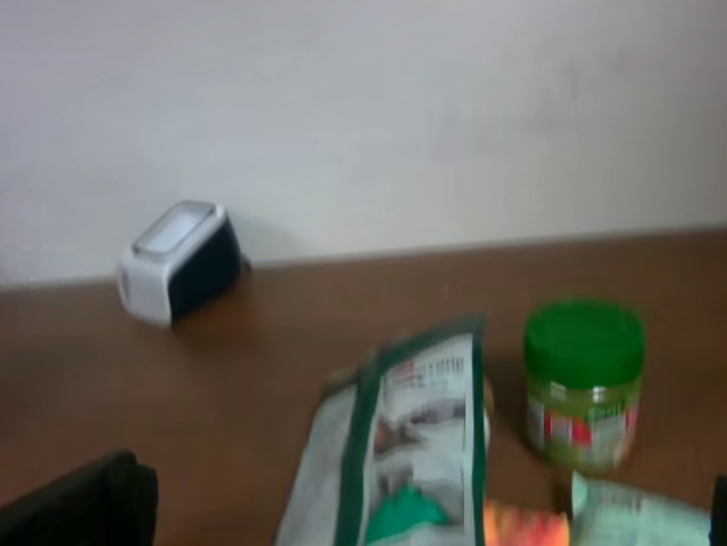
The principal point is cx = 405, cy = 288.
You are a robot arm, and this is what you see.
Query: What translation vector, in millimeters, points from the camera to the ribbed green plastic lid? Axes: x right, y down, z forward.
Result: 98, 27, 289
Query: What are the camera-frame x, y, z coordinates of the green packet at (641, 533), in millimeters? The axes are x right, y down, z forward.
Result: 105, 109, 234
